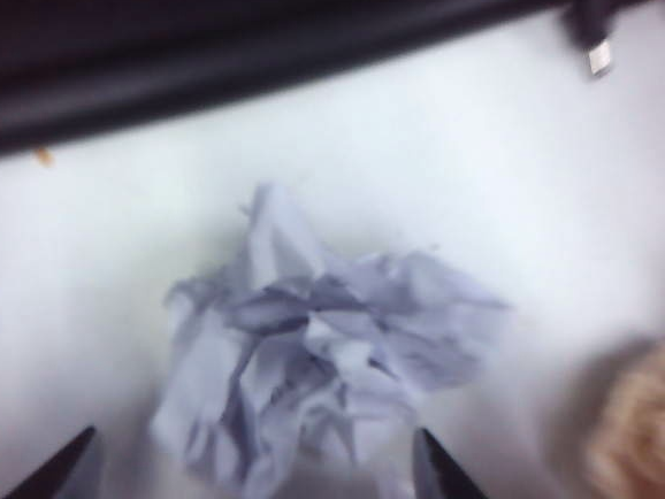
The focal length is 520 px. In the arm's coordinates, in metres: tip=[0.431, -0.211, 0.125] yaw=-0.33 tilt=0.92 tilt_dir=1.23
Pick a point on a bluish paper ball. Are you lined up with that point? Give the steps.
Bluish paper ball: at (320, 368)
Spot straight below the gripper: (260, 436)
Offset right in the picture: about 0.012 m
Offset up in the picture: about 0.014 m
Picture right, in the arm's axes = (cos(yaw), sin(yaw)) = (cos(-0.33), sin(-0.33)) = (0.946, -0.324)
Picture up, in the arm's axes = (-sin(yaw), cos(yaw)) = (0.324, 0.946)
Move = offset right * picture right + offset up * picture up = 0.012 * (0.946, -0.324) + 0.014 * (0.324, 0.946) = (0.016, 0.009) m
Goal = tip + move = (0.431, -0.211) + (0.016, 0.009) = (0.447, -0.202) m
Distance to move = sqrt(0.016^2 + 0.009^2) = 0.018 m
Lined up (within 0.02 m)? 0.018 < 0.02, so yes
